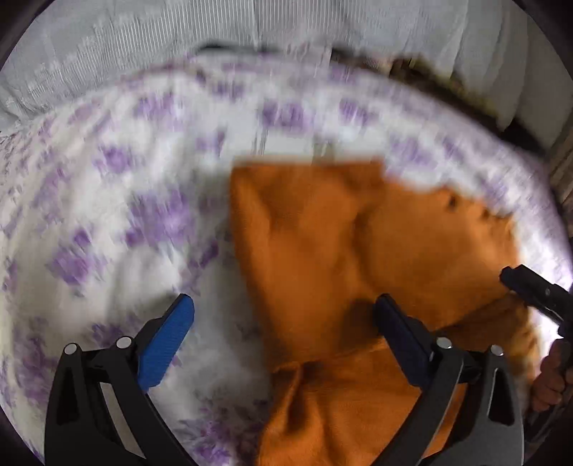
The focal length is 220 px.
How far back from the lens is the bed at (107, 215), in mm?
126 millimeters
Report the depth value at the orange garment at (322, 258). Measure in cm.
11.9 centimeters
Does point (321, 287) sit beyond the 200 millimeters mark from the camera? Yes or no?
no
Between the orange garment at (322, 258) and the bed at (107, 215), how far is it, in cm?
15.5 centimeters
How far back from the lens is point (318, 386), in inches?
3.3 inches
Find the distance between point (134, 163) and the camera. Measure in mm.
156 millimeters
